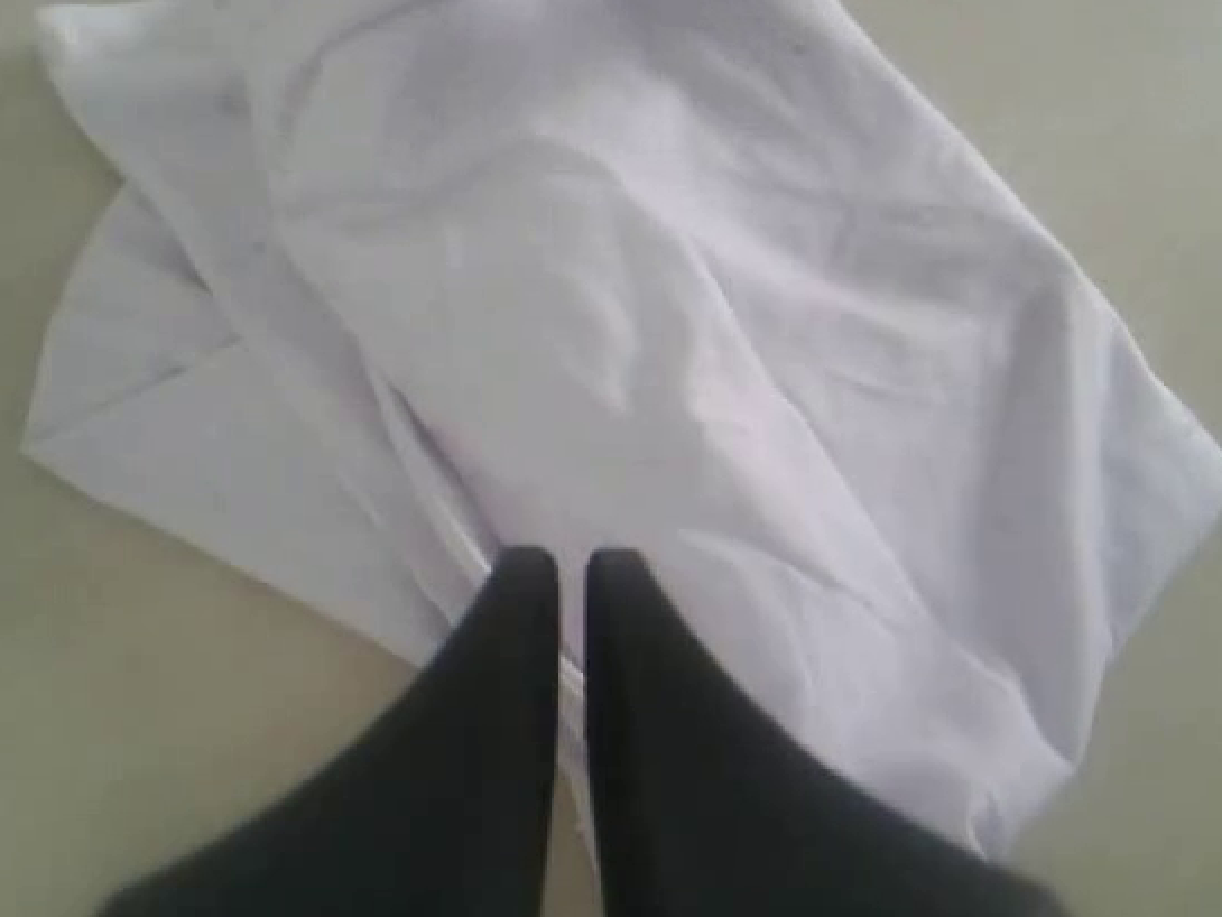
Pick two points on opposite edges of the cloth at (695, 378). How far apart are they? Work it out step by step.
Actual size ≈ 35.4 cm
Endpoints: (98, 7), (1119, 641)
Size in pixels = √((1119 - 98)² + (641 - 7)²) = 1202 px
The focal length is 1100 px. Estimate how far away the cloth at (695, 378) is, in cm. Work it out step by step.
Depth = focal length × actual size / size in pixels = 1100 × 35.4 / 1202 = 32.4 cm
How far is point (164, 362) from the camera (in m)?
0.31
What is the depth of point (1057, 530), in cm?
32.6
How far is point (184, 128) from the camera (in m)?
0.33
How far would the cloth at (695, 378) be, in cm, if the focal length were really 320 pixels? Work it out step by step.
Depth = focal length × actual size / size in pixels = 320 × 35.4 / 1202 = 9.4 cm
